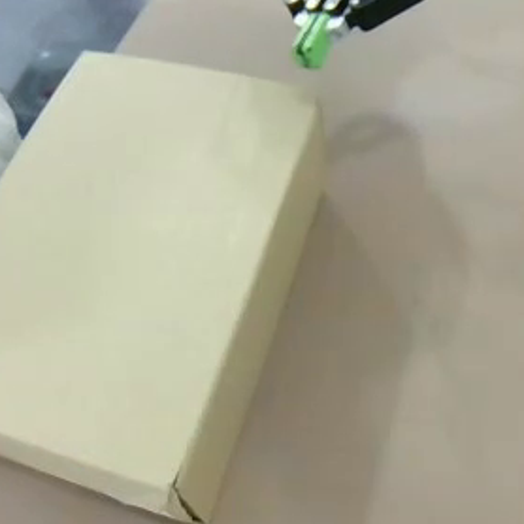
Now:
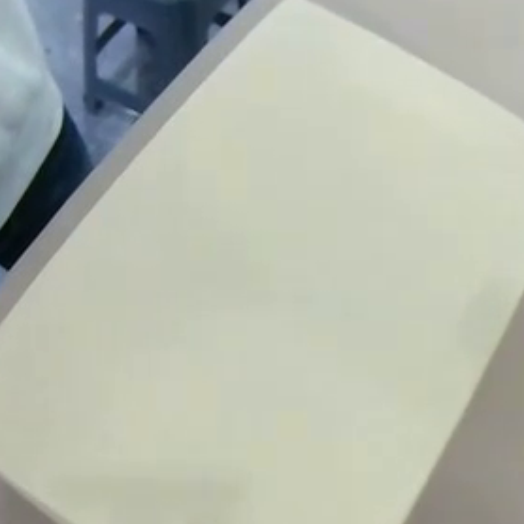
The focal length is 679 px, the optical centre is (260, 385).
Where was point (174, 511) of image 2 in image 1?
[64, 417]
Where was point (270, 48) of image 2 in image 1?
[81, 108]
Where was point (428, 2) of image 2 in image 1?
[231, 37]
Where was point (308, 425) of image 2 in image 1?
[145, 334]
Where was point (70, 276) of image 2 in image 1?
out of view
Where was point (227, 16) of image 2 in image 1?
hidden
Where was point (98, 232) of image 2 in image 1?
out of view
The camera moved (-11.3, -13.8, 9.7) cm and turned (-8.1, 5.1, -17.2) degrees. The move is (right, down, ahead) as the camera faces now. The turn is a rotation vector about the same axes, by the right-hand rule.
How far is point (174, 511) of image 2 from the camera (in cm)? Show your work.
Match in image 1: (64, 417)
Lens distortion: too large to triangulate
Depth by eye ≈ 30.6 cm
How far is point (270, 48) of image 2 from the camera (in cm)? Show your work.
Match in image 1: (81, 108)
Lens distortion: too large to triangulate
Depth by eye ≈ 37.0 cm
